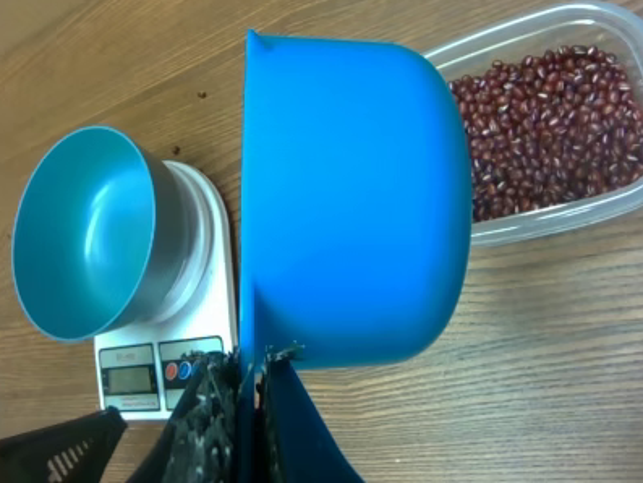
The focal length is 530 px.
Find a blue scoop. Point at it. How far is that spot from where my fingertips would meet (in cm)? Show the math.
Where the fingertips would meet: pixel (258, 382), depth ≈ 9.5 cm
Blue scoop: pixel (355, 153), depth ≈ 9.5 cm
Ahead = object depth − fingertip depth = 9.5 − 9.5 = 0.0 cm
Right of the fingertips ≈ 1.7 cm
Down from the fingertips ≈ -4.1 cm
Total distance = √(ahead² + right² + down²) = √(0.0² + 1.7² + (-4.1)²) = 4.4 cm
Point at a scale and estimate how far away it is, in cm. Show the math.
Pixel: (140, 350)
Opposite edges: (134, 418), (221, 199)
Apparent span = √((221 − 134)² + (418 − 199)²) = 236 px
Physical span ≈ 20.3 cm
Distance from the camera = focal length × physical span / apparent span = 530 × 20.3 / 236 = 45.6 cm
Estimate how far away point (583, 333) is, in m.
0.301
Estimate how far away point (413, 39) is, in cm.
39.7
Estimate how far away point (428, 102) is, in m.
0.101
